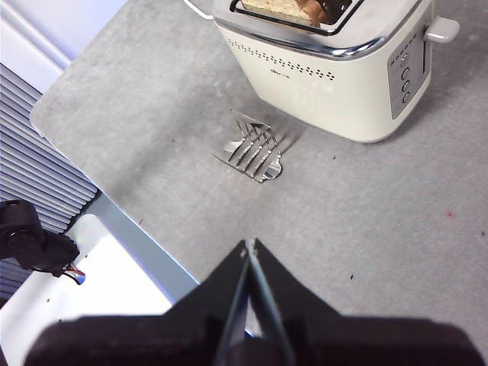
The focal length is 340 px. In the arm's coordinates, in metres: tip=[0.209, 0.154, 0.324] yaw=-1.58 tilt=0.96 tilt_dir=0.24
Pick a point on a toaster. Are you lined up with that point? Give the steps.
Toaster: pixel (335, 61)
Going straight down, the gripper lands at: (344, 352)
Error right in the image: about 0.043 m (measured in the arm's xy plane; from this camera angle, the point appears left of the landing spot)
Error up in the image: about 0.238 m
Image right, in the arm's axes = (cos(yaw), sin(yaw)) = (cos(-1.58), sin(-1.58)) = (-0.009, -1.000)
Image up, in the arm's axes = (-sin(yaw), cos(yaw)) = (1.000, -0.009)
Move = error right * image right + error up * image up = 0.043 * (-0.009, -1.000) + 0.238 * (1.000, -0.009) = (0.238, -0.045) m
New position = tip + move = (0.209, 0.154) + (0.238, -0.045) = (0.447, 0.109) m
Distance to move = sqrt(0.238^2 + (-0.045)^2) = 0.242 m
Lined up (within 0.02 m)? 0.242 >= 0.02, so no
